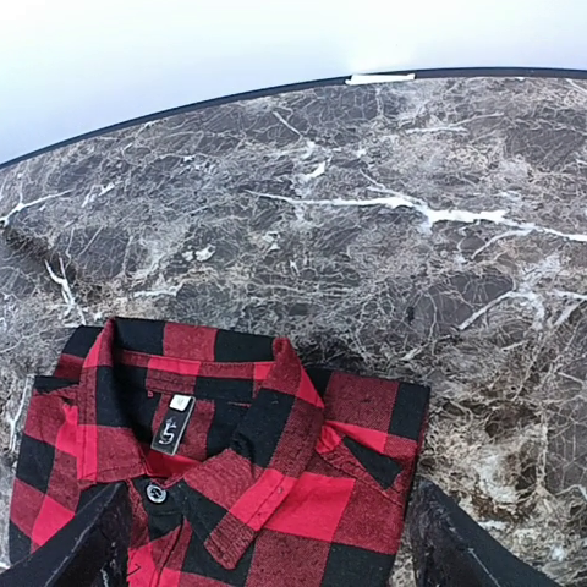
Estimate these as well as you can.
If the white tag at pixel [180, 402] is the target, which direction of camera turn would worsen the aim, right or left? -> Right.
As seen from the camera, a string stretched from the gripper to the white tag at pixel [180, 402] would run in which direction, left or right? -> Left.
